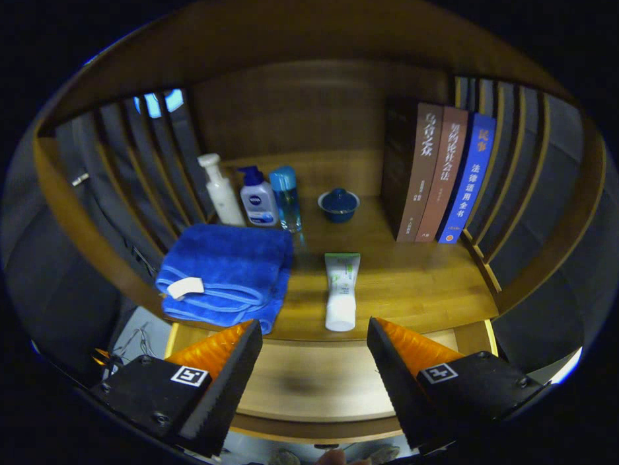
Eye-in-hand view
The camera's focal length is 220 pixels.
Q1. Please compare the spot at column 176, row 186 and the spot at column 244, row 291 and say which is nearer to the camera. Reply in plain English.
A1. It looks like the spot at column 244, row 291 is nearer.

Q2. Find the real distance, not the image one, between the spot at column 176, row 186 and the spot at column 286, row 129. Give it in m. No need to be exact. Reply in plain English.
A2. Best guess: 0.24 meters.

Q3. How far is the spot at column 314, row 318 from me, looking through this camera (m)? No need to be exact. Reply in plain English.
A3. 0.27 meters or so.

